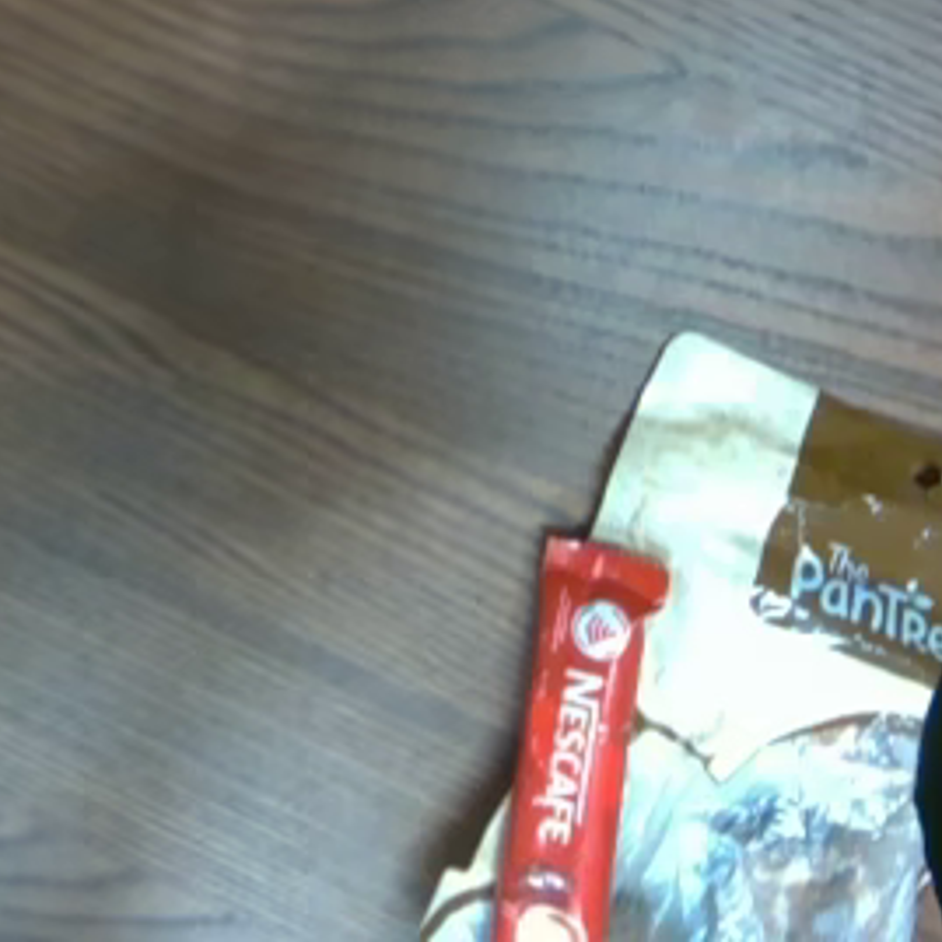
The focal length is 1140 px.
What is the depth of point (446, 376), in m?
0.32
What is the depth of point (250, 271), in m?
0.32
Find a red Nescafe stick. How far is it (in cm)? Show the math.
Pixel: (600, 579)
Edge pixels: (525, 739), (625, 755)
Apparent span = √((625 - 525)² + (755 - 739)²) = 101 px
Actual span ≈ 2.7 cm
Distance = focal length × actual span / apparent span = 1140 × 2.7 / 101 = 30.5 cm
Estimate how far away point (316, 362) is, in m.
0.32
